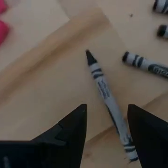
<question>What move do the gripper fingers need, in their own frame, to reach the lone grey crayon seen at (107,95) in metres?</question>
<answer>left by 0.000 m, up by 0.008 m, forward by 0.011 m</answer>
